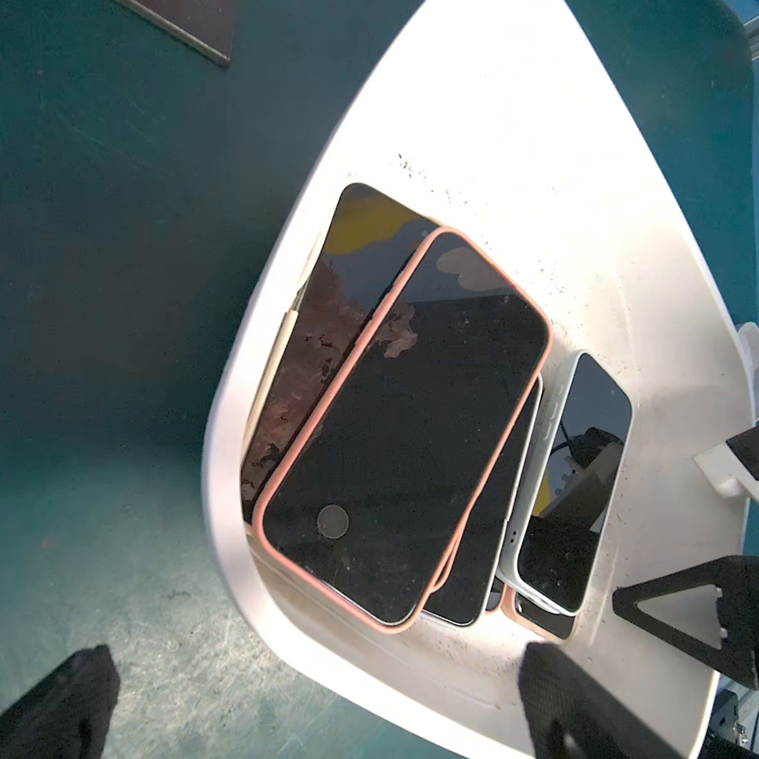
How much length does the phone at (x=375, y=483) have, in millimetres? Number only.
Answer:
164
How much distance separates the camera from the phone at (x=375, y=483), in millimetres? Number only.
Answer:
170
